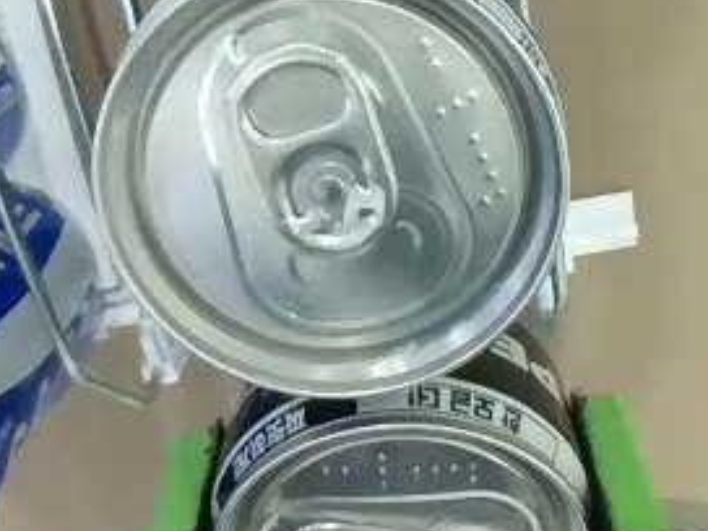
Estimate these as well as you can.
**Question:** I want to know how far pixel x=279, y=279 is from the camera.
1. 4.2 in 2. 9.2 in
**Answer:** 1.

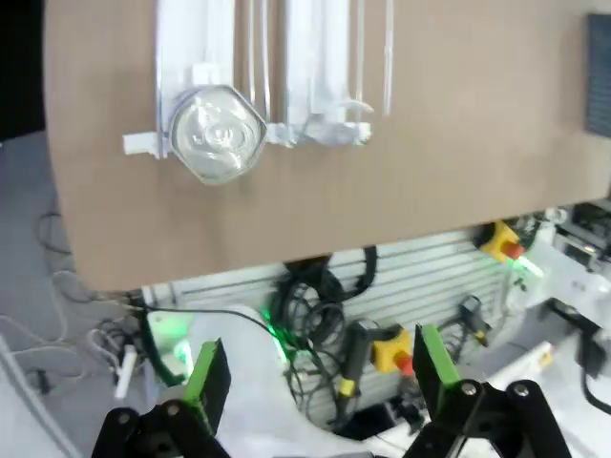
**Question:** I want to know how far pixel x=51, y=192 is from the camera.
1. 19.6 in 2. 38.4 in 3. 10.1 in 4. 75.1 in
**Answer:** 2.

